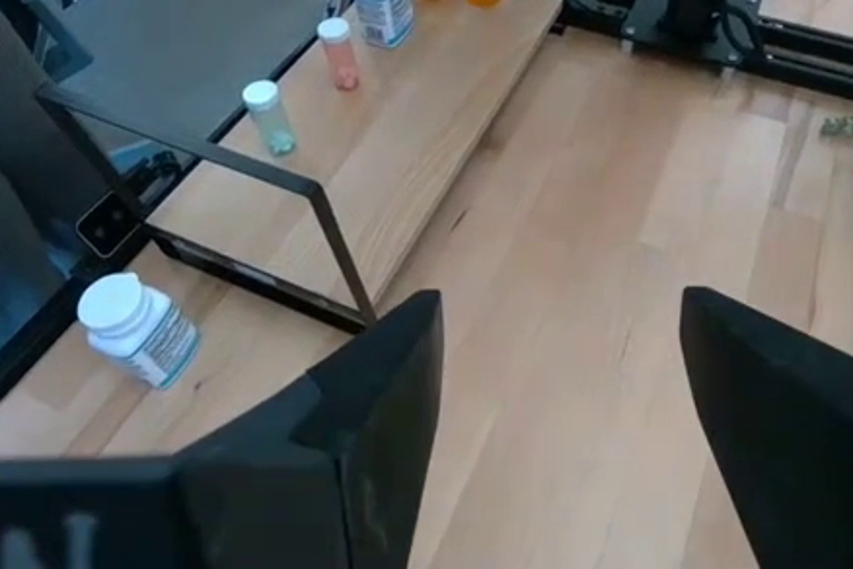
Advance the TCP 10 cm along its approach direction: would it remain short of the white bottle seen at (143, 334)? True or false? True.
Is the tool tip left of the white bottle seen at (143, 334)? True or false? False.
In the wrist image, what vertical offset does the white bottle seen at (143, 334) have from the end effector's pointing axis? I'd say 16.2 cm down.
